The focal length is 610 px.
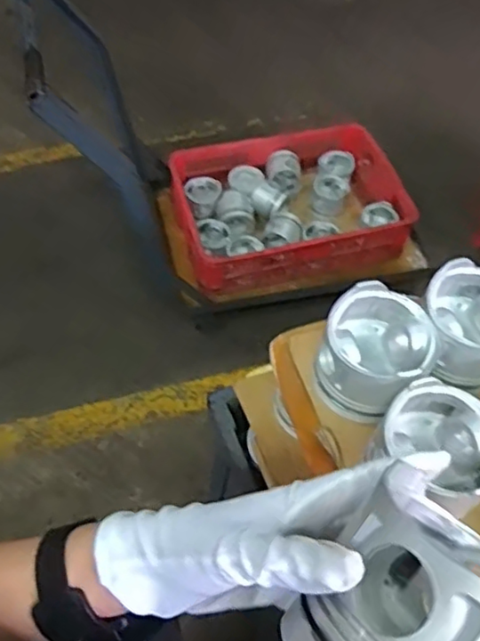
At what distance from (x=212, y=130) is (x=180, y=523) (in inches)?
83.30

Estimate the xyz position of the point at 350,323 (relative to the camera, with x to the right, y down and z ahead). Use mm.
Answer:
(110, 4, 623)

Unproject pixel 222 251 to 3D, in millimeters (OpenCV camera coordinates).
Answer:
(-49, -183, 1647)

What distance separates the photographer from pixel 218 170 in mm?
1835

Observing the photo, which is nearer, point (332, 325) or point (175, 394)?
point (332, 325)

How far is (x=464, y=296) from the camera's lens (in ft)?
2.147

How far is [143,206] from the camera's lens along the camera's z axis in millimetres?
1781

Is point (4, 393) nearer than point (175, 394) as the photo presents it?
No

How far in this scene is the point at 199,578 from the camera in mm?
281

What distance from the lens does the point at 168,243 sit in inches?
69.06

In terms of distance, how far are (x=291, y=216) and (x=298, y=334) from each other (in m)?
1.056

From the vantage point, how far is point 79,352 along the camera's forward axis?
1845 mm

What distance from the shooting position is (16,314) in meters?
1.864

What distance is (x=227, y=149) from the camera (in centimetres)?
183.2

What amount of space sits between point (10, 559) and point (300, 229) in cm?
139.6

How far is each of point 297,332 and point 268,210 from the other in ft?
3.532

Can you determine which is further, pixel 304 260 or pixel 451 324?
pixel 304 260

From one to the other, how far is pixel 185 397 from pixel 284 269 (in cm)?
43.4

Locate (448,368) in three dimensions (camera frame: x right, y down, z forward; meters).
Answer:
(0.201, 0.047, 0.603)

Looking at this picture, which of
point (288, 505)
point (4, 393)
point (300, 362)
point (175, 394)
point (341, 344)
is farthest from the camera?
point (4, 393)

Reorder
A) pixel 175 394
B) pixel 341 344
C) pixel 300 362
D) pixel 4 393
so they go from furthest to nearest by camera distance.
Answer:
pixel 4 393 → pixel 175 394 → pixel 300 362 → pixel 341 344

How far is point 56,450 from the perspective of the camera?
1.516 meters

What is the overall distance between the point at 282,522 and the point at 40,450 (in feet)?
4.377
